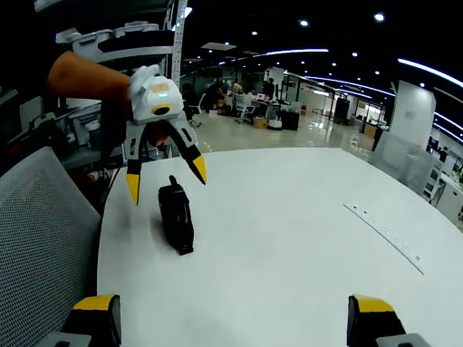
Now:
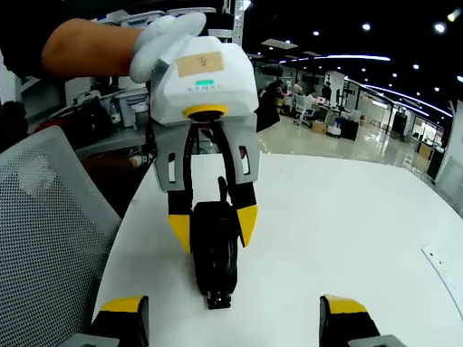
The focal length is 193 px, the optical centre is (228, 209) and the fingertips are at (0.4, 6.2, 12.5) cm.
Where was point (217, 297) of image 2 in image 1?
[184, 244]
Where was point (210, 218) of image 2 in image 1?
[168, 194]
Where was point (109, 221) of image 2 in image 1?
[92, 220]
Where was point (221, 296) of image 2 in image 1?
[186, 243]
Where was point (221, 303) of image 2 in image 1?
[187, 248]
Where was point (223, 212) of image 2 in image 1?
[177, 188]
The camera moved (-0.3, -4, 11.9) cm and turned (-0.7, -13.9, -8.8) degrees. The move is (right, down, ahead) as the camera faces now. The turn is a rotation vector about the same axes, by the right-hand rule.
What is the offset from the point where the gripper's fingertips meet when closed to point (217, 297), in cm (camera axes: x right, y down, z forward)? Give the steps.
In image 1: (184, 244)
Lens distortion: too large to triangulate
Estimated depth ≈ 19.0 cm
Right of the camera ≈ -1.2 cm
Down from the camera ≈ 9.5 cm
From the fingertips = (right, down, depth) - fingertips = (-1.2, 9.5, 19.0) - (0.4, 6.2, 12.5) = (-1.6, 3.3, 6.5) cm
Is that point where the fingertips would close? no
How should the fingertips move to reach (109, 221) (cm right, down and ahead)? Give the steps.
In image 1: (92, 220)
Lens distortion: too large to triangulate
Estimated depth ≈ 27.7 cm
Right of the camera ≈ -19.9 cm
Down from the camera ≈ 2.1 cm
From the fingertips = (right, down, depth) - fingertips = (-19.9, 2.1, 27.7) - (0.4, 6.2, 12.5) = (-20.3, -4.1, 15.2) cm
Is that point where the fingertips would close? no
